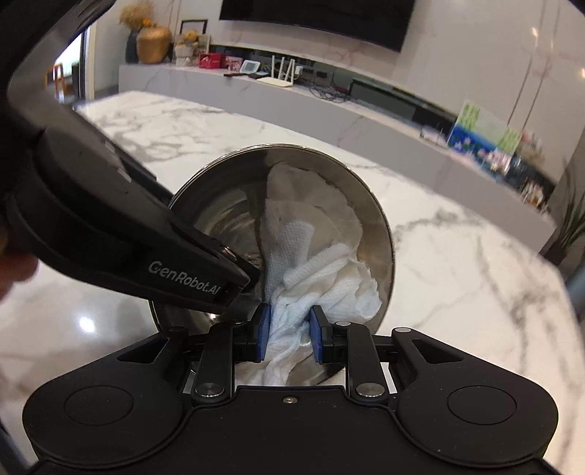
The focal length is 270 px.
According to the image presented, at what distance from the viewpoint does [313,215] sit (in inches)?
5.12

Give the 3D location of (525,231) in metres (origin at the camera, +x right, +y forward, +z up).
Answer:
(1.246, 1.057, 0.081)

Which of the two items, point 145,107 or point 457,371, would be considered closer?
point 457,371

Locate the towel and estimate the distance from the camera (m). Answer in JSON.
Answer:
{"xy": [329, 289], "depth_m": 0.135}

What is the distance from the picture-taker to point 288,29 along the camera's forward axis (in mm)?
1286

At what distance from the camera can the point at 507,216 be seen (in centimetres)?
108.6

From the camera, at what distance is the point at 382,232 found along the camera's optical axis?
5.12 inches

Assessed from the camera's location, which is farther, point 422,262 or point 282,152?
point 422,262

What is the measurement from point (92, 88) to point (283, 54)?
187.0 centimetres

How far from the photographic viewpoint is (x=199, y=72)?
4.729 feet

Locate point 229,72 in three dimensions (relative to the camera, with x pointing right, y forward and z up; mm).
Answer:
(-398, 1485, 1130)

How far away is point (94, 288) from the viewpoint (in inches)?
6.68

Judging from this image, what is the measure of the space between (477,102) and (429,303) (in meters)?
1.456

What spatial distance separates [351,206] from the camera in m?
0.131

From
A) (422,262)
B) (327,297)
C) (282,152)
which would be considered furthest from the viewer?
(422,262)

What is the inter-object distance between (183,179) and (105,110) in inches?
15.51

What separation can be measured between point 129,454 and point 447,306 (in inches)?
10.91

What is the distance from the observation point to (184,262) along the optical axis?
2.83 inches
